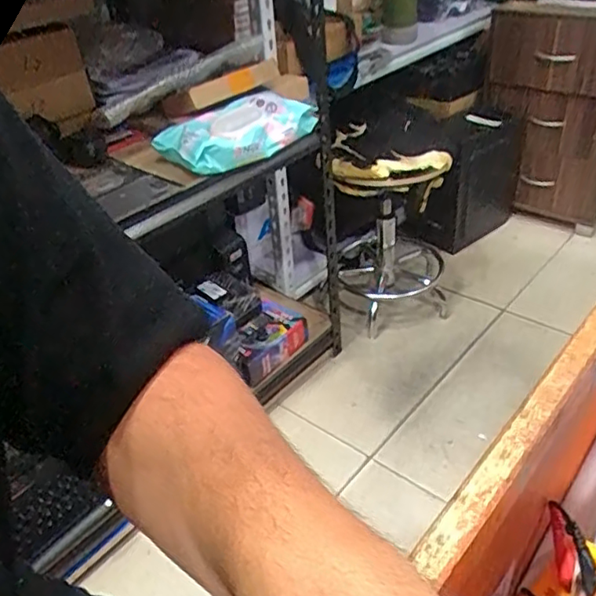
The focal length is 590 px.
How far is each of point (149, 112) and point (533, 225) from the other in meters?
1.40

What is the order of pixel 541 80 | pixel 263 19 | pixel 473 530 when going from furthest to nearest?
1. pixel 541 80
2. pixel 263 19
3. pixel 473 530

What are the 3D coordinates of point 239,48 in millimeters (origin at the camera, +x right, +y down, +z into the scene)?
(-119, -510, 1214)

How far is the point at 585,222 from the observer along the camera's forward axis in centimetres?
191.9

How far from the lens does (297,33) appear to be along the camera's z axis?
1262 mm

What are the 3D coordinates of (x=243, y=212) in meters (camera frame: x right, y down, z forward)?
(-0.147, -0.231, 1.599)

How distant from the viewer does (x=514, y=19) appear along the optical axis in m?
1.81

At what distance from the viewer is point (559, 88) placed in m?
1.67

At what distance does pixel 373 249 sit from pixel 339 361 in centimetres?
38.9

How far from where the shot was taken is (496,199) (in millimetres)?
2012

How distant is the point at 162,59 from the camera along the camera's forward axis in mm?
1197

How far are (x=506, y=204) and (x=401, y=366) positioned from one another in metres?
0.84

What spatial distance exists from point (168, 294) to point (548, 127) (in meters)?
1.86

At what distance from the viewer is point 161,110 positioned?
42.79 inches

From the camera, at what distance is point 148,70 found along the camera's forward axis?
117.2 cm

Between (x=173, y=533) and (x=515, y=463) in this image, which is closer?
(x=173, y=533)

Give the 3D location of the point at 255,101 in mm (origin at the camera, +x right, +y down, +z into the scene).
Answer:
(-79, -361, 1093)

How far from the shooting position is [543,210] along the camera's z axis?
6.446ft

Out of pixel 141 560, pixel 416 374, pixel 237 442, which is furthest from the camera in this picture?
pixel 416 374

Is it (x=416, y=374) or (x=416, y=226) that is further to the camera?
(x=416, y=226)

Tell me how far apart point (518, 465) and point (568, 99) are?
5.374 ft

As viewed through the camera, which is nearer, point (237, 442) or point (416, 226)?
point (237, 442)

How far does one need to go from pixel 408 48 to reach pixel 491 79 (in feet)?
2.46
